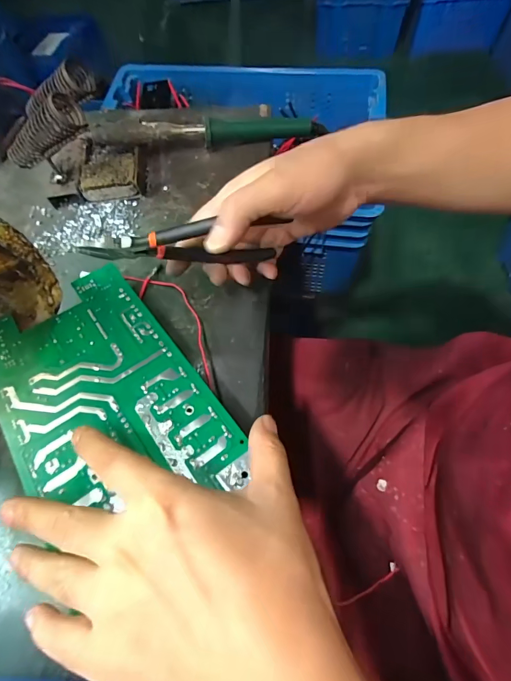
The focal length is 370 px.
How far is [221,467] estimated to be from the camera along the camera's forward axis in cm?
23.6

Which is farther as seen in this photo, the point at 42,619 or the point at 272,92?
the point at 272,92

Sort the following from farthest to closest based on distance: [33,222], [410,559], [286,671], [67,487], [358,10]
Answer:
[358,10] → [33,222] → [410,559] → [67,487] → [286,671]

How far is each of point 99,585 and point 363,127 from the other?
0.313m

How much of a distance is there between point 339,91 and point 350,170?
71.8 cm

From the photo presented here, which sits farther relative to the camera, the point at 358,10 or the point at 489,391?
the point at 358,10

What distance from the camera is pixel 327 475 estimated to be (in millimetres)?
514

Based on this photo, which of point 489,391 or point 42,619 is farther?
point 489,391

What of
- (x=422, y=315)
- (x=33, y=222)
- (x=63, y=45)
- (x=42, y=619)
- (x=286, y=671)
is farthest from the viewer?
(x=63, y=45)

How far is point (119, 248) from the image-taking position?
264mm

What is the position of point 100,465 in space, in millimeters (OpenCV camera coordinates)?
(-84, 67, 201)

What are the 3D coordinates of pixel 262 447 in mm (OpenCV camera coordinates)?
(4, 64, 224)

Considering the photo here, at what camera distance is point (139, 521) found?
0.569 feet

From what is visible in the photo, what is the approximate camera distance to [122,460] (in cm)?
19.8

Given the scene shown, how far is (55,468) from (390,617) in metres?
0.361

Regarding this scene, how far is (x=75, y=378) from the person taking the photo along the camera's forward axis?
0.914 feet

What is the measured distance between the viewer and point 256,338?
33.0cm

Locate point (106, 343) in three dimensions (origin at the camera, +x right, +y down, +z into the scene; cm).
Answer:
(-12.0, 0.2, 29.4)

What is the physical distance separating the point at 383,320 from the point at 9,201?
1.055 m

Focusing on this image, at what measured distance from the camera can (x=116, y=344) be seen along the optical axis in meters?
0.293

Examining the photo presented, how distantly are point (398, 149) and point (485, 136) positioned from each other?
0.074 meters

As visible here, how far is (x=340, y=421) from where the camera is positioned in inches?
18.94

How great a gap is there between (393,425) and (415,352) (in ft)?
0.341
